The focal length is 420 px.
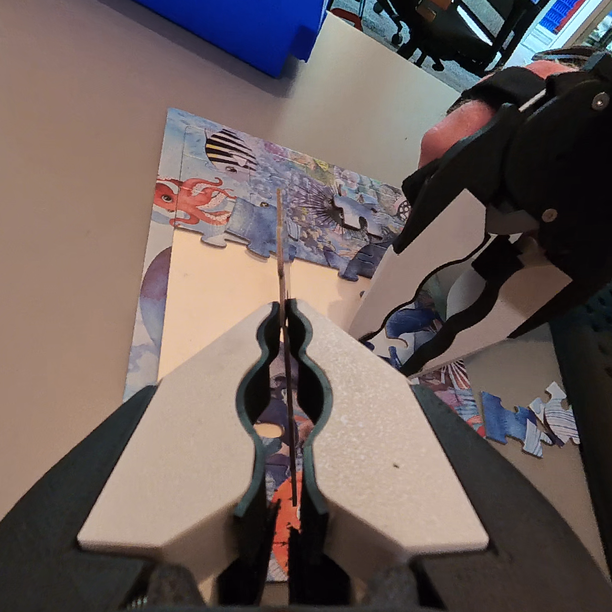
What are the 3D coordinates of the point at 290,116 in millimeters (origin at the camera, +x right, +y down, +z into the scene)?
(-16, -159, 385)

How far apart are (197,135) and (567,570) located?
1.042 feet

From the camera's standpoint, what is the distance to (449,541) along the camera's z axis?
0.201ft

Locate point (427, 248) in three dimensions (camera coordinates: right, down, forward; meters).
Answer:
(0.056, -0.025, 0.207)

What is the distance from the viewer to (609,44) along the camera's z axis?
12.007ft

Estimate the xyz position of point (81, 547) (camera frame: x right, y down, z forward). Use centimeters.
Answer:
(-3.4, 3.6, 5.8)

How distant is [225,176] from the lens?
0.30m

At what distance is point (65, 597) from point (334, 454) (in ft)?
0.15

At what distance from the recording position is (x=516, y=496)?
0.07 m

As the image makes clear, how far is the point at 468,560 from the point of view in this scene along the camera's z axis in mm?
59

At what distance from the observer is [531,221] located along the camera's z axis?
210mm

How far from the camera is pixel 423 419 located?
0.09 m

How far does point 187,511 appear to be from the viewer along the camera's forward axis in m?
0.06

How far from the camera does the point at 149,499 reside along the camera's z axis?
6.6 centimetres
